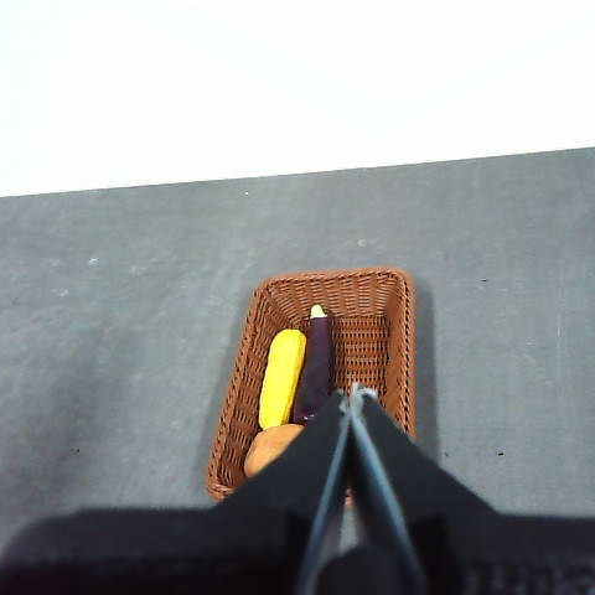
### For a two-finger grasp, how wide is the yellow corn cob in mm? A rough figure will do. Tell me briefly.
Somewhere near 36 millimeters.

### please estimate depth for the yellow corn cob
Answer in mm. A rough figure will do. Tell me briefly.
Estimated at 604 millimeters.

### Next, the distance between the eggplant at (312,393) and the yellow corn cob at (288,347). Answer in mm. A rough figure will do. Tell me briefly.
Roughly 63 millimeters.

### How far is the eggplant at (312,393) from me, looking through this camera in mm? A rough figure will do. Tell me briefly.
Looks like 568 millimeters.

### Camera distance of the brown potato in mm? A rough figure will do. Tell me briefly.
The camera is 519 millimeters from the brown potato.

